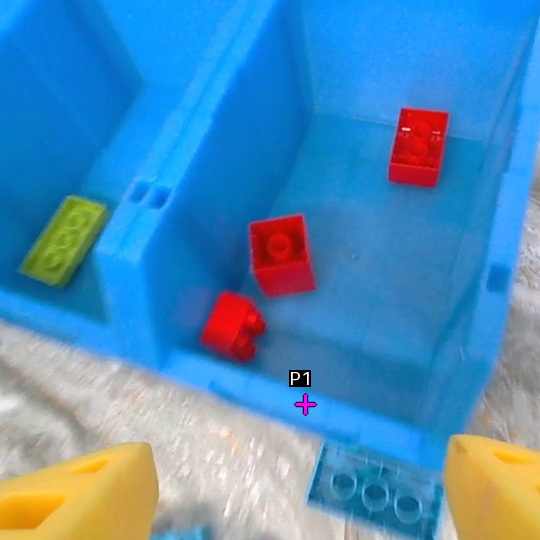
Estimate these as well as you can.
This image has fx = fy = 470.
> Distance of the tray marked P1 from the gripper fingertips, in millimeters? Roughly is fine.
122 mm
